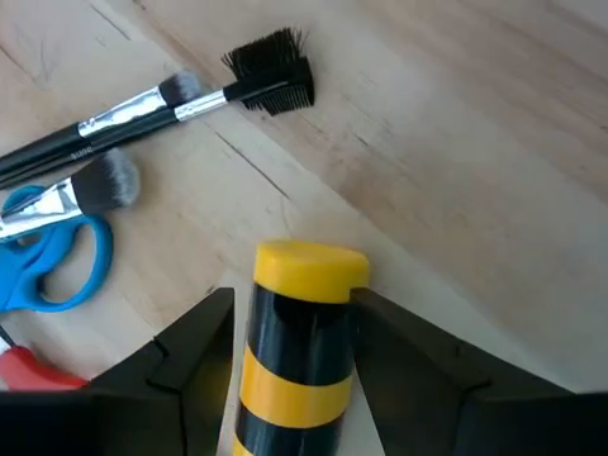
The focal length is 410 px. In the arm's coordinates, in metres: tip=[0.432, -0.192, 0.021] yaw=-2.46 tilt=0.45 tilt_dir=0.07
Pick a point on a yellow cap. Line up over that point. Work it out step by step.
Yellow cap: pixel (307, 274)
Spot straight below the gripper: (295, 303)
Error right in the picture ~ 0.003 m
Error up in the picture ~ 0.008 m
Picture right, in the arm's axes = (cos(yaw), sin(yaw)) = (cos(-2.46), sin(-2.46)) = (-0.777, -0.630)
Picture up, in the arm's axes = (-sin(yaw), cos(yaw)) = (0.630, -0.777)
Move = error right * picture right + error up * picture up = 0.003 * (-0.777, -0.630) + 0.008 * (0.630, -0.777) = (0.003, -0.008) m
Target = tip + move = (0.432, -0.192) + (0.003, -0.008) = (0.435, -0.200) m
Distance to move = sqrt(0.003**2 + (-0.008)**2) = 0.009 m
Lined up already (within 0.02 m)? 0.009 < 0.02, so yes
